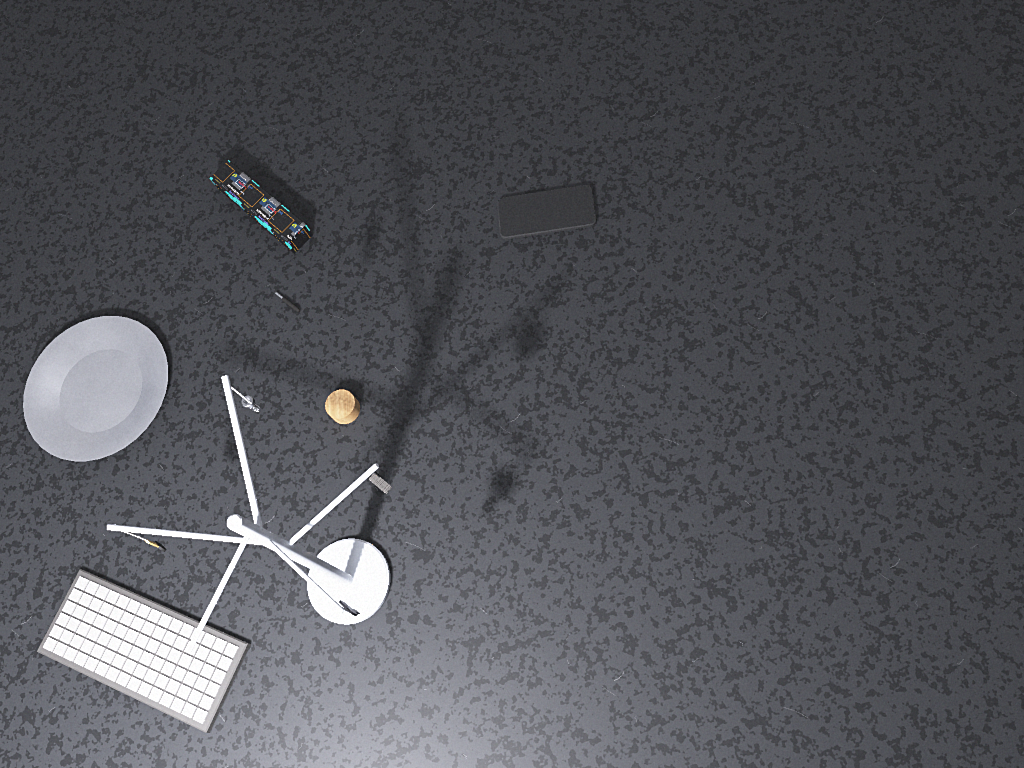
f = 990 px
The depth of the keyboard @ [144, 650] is 1.4 meters.
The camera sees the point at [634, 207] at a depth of 1.6 meters.
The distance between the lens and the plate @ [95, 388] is 1.6 meters.
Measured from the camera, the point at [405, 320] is 1.6 meters away.
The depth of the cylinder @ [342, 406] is 1.5 meters.
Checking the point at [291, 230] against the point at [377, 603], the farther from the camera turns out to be the point at [291, 230].
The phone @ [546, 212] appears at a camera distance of 1.6 meters.
